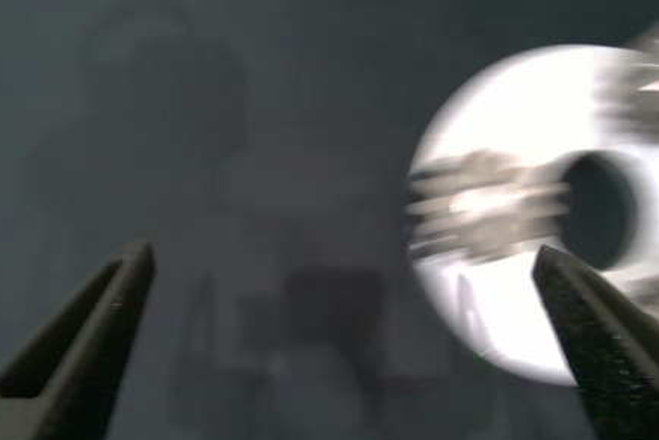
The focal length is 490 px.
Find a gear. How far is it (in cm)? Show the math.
Pixel: (482, 210)
Endpoints: (421, 197), (555, 215)
Apparent size = √((555 - 421)² + (215 - 197)²) = 135 px
True size ≈ 5.6 cm
Depth = focal length × true size / apparent size = 490 × 5.6 / 135 = 20.3 cm
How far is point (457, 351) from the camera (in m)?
0.203
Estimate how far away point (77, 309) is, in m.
0.096
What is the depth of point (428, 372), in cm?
20.3
